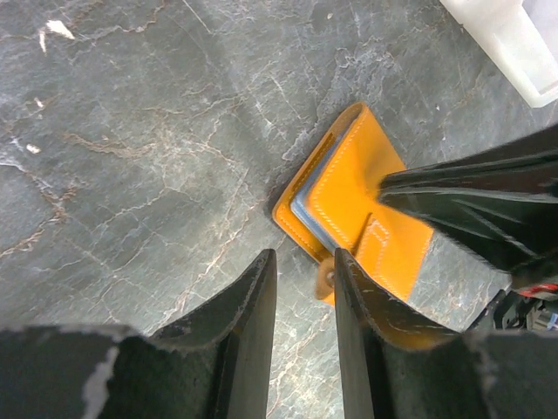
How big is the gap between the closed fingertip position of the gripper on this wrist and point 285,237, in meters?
0.057

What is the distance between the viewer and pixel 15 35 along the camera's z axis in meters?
0.129

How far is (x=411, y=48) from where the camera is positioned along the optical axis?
0.752ft

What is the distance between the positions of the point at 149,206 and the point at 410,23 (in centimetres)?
18.6

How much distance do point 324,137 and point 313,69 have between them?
0.035 m

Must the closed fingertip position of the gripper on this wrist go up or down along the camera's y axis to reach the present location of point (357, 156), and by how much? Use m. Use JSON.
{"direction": "up", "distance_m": 0.046}

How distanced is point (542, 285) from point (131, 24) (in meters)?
0.212

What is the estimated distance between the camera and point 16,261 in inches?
5.59

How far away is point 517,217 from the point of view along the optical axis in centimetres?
16.6

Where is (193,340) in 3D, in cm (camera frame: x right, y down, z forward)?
(-1.5, 2.4, 7.0)

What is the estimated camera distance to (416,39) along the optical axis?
0.756 feet

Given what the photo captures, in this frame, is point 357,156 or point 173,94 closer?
point 173,94

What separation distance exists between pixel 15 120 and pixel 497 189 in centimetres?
18.5

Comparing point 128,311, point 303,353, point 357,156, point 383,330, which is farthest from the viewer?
point 303,353

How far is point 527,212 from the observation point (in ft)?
0.528

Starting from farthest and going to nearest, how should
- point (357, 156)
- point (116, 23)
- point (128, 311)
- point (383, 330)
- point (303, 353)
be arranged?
1. point (303, 353)
2. point (357, 156)
3. point (128, 311)
4. point (116, 23)
5. point (383, 330)

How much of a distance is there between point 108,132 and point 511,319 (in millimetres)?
411

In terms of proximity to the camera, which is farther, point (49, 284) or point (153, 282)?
point (153, 282)

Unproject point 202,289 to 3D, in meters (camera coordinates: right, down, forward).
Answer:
(-0.036, 0.038, 0.185)

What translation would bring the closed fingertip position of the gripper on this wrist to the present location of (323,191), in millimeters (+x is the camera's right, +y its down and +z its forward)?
(11, -27, 29)

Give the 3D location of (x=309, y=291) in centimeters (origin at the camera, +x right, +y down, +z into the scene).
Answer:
(1.9, 4.8, 22.3)

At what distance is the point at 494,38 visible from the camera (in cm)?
21.9

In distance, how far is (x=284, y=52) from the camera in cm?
18.3

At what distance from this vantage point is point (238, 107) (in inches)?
6.92

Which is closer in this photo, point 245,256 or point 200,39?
point 200,39

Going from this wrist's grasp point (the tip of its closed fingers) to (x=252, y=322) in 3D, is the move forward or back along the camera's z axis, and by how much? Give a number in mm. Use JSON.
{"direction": "back", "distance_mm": 66}

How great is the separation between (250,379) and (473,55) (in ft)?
0.925
